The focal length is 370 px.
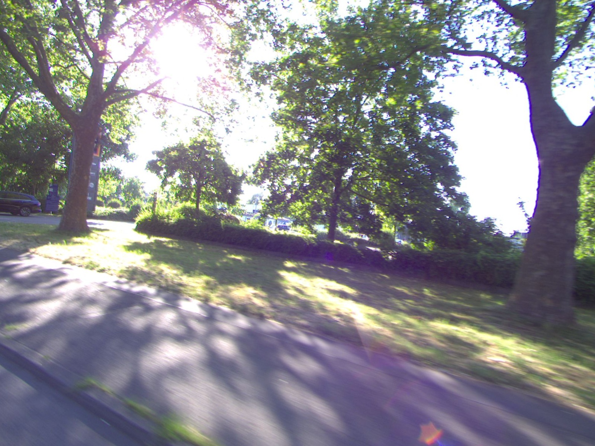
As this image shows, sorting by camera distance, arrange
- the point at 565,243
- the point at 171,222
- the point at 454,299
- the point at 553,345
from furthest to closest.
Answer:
the point at 171,222
the point at 454,299
the point at 565,243
the point at 553,345

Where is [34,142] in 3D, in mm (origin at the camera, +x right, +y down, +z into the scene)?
(-22668, -6645, 31581)

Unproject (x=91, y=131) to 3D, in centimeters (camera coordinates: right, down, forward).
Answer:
(-863, -370, 1537)

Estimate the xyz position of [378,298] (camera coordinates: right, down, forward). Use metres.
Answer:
(2.02, 1.83, 9.16)

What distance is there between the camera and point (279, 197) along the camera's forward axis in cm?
1924

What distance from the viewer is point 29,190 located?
36023mm

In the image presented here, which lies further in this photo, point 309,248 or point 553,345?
point 309,248

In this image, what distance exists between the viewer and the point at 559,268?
6925mm

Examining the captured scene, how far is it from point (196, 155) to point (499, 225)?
1581 cm

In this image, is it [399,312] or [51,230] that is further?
[51,230]

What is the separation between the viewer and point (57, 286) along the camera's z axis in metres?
6.55

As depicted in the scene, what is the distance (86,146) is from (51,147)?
21337 mm

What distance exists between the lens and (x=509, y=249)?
46.8 feet

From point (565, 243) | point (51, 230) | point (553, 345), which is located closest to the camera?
point (553, 345)

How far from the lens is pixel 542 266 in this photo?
23.1 feet

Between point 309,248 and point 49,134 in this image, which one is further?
point 49,134

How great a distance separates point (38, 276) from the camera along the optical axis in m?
7.21

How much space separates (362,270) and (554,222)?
900cm

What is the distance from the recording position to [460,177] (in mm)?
18228

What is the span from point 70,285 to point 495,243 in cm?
1417

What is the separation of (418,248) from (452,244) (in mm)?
2437

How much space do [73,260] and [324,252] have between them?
10170mm

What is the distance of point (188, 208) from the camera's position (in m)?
26.6
